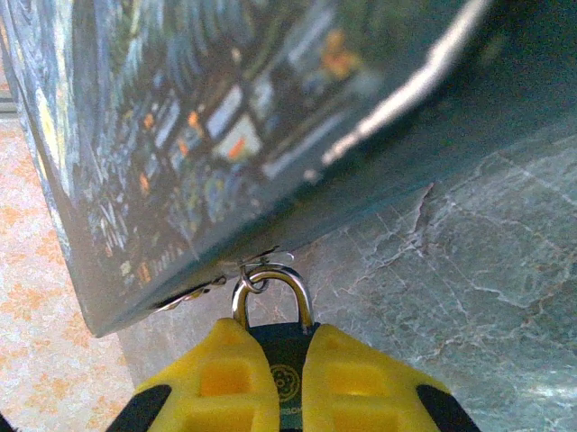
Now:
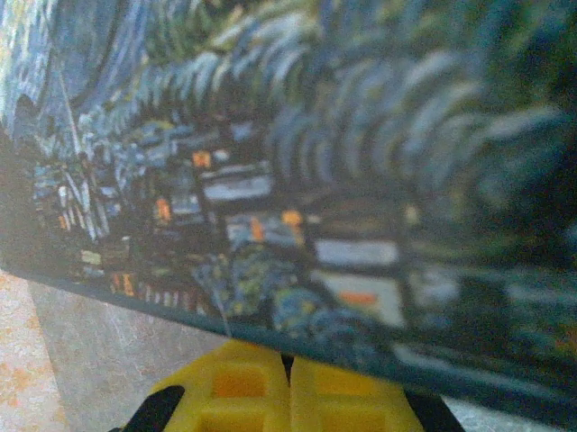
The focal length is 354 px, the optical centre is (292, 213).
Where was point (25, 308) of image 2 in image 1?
[115, 348]
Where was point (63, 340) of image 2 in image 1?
[144, 374]
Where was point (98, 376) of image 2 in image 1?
hidden
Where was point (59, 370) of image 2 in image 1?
hidden
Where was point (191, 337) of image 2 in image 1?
hidden
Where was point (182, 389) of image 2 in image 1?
[169, 388]
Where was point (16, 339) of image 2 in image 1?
[110, 375]
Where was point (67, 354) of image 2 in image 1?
hidden
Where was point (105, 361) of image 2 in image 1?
hidden
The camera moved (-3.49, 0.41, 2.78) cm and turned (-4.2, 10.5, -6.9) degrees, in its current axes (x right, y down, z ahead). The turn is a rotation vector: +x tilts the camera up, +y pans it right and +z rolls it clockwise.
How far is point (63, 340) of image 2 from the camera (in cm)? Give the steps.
Match in image 1: (144, 374)
Lens distortion: small
Without the rotation = (144, 374) rotated by (4.2, -10.5, 6.9) degrees = (48, 335)
Disparity in x = 48 - 63 = -15 px
Pixels from centre = 48 - 292 = -244 px
Depth = (focal length * move right - pixels from centre * move ahead) / disparity = (354 * (-3.49) - (-244) * 2.78) / (-15) = (-1235.46 - (-678.32)) / (-15) = -557.14 / (-15) = 37.1 cm
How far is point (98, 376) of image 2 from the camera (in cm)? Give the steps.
Match in image 1: hidden, so can't triangulate
Depth: about 31.9 cm
